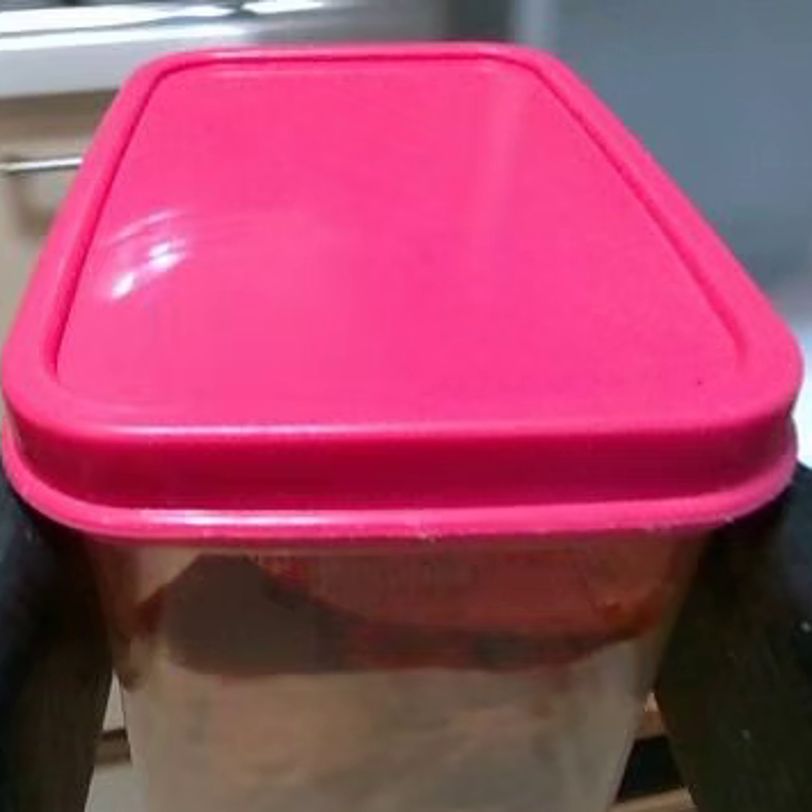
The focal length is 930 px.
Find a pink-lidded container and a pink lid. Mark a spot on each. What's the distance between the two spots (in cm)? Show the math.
Pink-lidded container: at (399, 389), depth ≈ 6.7 cm
Pink lid: at (357, 293), depth ≈ 8.0 cm
Gap across the image ≈ 0.8 cm
Depth gap = 8.0 - 6.7 = 1.3 cm
Distance = sqrt(gap across the image^2 + depth gap^2) = sqrt(0.8^2 + 1.3^2) = 1.5 cm
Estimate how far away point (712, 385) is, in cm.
6.7
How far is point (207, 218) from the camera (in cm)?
9.4
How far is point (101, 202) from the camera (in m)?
0.10
